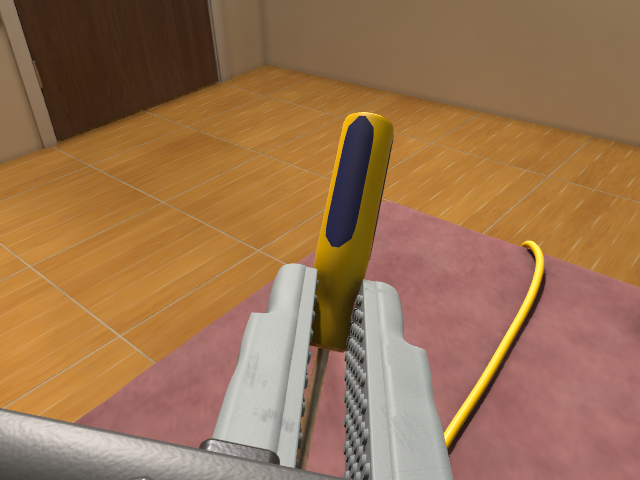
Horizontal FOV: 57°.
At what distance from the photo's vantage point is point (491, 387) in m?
0.41

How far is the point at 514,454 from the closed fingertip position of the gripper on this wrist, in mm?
263

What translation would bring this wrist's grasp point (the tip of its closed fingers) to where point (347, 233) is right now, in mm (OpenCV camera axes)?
(4, -20, -4)

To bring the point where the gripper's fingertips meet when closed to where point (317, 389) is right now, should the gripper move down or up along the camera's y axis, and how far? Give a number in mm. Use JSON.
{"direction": "down", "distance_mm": 22}

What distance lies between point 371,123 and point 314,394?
7.7 centimetres

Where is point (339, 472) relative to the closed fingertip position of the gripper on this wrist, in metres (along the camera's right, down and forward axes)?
(0.009, 0.126, 0.198)

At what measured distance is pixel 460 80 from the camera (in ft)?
7.21

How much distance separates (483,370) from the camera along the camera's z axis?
16.82 inches

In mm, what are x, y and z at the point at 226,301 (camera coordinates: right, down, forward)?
(-211, 139, 1322)

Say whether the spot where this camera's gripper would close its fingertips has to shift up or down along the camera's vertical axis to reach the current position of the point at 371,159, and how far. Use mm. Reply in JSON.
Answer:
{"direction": "up", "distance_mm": 40}

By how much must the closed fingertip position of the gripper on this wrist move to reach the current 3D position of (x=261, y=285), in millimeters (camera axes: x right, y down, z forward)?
(-140, 88, 1202)

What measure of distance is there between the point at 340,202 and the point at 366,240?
0.50 inches

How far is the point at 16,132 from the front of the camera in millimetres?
1992

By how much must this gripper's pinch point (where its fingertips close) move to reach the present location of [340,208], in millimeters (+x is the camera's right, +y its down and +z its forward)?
(2, -27, -2)

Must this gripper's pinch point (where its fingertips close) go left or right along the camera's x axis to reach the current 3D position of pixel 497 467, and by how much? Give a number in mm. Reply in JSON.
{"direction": "right", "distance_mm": 105}

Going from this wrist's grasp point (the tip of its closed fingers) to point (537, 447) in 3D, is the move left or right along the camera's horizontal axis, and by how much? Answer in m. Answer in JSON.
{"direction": "right", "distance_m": 0.134}

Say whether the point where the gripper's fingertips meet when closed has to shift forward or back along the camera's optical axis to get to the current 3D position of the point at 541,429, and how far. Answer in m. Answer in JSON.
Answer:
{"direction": "forward", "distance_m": 0.219}

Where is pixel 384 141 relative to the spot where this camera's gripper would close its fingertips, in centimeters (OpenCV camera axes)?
(1.5, -4.6, 0.4)

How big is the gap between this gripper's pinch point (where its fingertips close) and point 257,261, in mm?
1294
